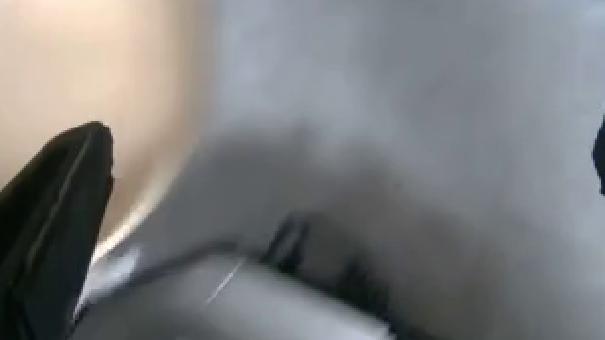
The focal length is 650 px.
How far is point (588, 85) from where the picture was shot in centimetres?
70.4

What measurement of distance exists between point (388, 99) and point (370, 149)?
0.204 feet

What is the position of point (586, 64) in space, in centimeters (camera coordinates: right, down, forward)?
(31.3, -11.7, 70.6)

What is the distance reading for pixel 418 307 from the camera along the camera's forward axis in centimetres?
73.8

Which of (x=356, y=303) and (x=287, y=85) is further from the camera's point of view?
(x=287, y=85)

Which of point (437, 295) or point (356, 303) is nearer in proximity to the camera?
point (356, 303)

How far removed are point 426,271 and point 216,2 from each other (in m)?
0.425

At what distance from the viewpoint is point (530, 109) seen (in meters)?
0.720

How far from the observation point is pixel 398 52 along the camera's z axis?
76.1 cm

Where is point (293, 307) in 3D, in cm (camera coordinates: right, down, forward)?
(-0.7, 11.0, 52.3)

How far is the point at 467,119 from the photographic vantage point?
0.738 metres

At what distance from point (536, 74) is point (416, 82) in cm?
13.4

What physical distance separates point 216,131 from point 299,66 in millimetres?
133

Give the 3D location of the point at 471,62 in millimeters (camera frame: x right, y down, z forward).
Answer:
(194, -124, 739)

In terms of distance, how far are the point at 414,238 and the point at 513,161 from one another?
0.463ft

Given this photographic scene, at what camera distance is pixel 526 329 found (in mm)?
707

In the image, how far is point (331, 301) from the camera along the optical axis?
1.716 ft

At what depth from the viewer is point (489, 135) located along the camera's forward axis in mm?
731

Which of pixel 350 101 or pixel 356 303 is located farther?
pixel 350 101

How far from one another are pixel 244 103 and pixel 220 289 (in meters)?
0.329

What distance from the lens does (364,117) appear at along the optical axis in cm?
77.0
